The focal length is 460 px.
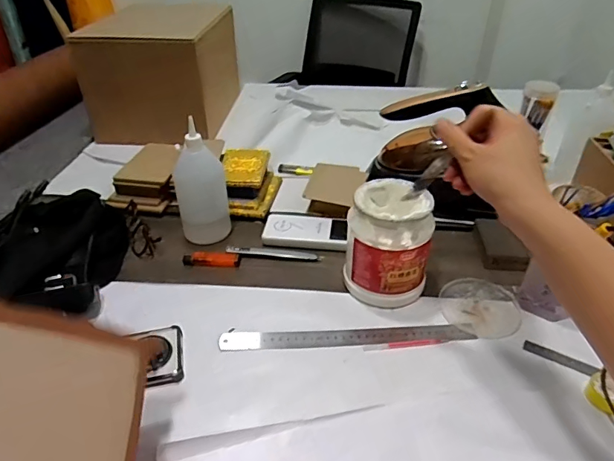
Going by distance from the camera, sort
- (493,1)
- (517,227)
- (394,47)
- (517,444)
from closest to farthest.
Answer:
(517,227) < (517,444) < (493,1) < (394,47)

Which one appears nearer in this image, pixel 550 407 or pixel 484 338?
pixel 550 407

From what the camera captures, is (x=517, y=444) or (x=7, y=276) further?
(x=7, y=276)

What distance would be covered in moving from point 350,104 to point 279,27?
0.782m

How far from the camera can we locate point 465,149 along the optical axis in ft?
1.376

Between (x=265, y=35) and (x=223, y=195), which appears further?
(x=265, y=35)

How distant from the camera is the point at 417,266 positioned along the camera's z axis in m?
0.588

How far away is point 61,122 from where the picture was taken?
3.642ft

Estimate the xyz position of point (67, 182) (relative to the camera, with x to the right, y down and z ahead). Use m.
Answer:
(-0.460, -0.092, 0.875)

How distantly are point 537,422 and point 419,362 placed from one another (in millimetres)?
132

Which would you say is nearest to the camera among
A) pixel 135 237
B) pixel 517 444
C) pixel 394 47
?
pixel 517 444

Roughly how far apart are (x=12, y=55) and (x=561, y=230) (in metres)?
2.185

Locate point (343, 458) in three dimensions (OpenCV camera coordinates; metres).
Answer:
(0.036, 0.225, 0.450)

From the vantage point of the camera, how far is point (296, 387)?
1.693 ft

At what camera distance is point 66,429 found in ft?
1.234

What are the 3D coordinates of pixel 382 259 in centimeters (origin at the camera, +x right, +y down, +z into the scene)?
(9.5, 3.7, 57.6)

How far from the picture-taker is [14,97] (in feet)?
3.325

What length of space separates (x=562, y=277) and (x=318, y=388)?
0.916 ft

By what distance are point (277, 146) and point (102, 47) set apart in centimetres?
39.1

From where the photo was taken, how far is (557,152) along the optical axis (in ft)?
2.939

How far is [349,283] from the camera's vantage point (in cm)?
64.2

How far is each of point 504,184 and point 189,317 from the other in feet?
1.377

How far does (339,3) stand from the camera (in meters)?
1.780
